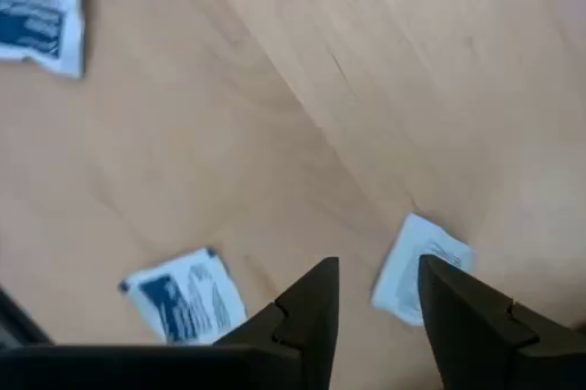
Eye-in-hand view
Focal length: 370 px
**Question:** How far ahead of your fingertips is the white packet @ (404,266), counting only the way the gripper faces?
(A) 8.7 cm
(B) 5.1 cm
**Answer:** B

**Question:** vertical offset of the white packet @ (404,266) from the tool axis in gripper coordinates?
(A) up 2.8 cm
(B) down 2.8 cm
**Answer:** B

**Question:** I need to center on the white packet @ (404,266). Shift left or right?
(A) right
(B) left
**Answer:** A

